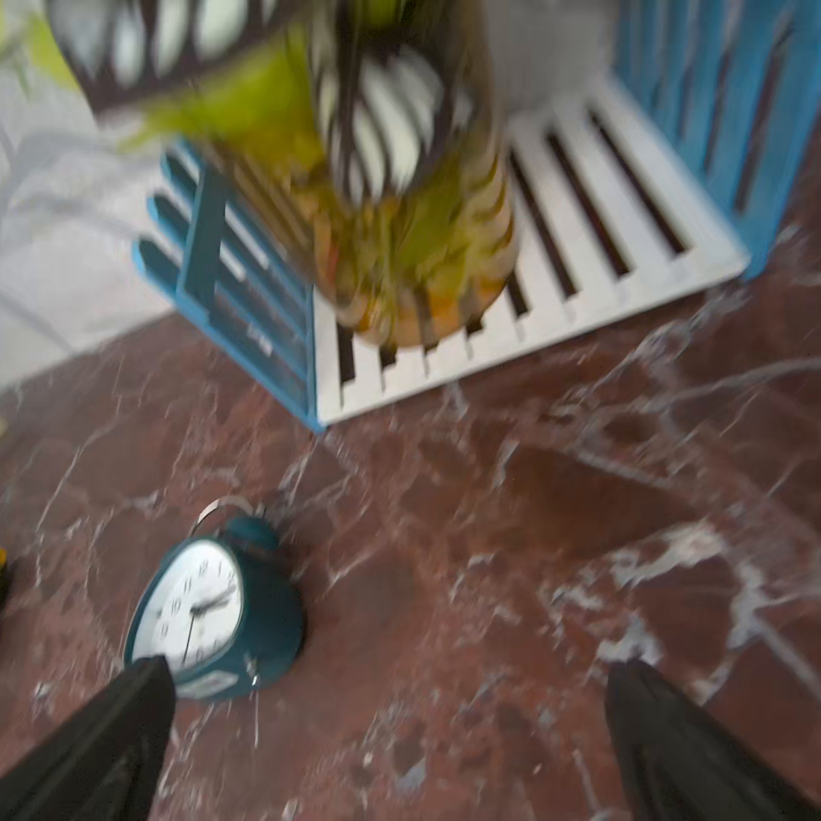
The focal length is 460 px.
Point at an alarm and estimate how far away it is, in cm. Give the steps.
Location: (219, 614)
Opposite edges: (161, 565), (297, 653)
Span in pixels = sqrt((297 - 161)**2 + (653 - 565)**2) = 162 px
Real span ~ 9.7 cm
Depth = focal length * real span / span in pixels = 460 * 9.7 / 162 = 27.5 cm
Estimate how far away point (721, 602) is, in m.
0.208
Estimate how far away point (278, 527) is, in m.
0.325
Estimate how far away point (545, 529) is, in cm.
25.2
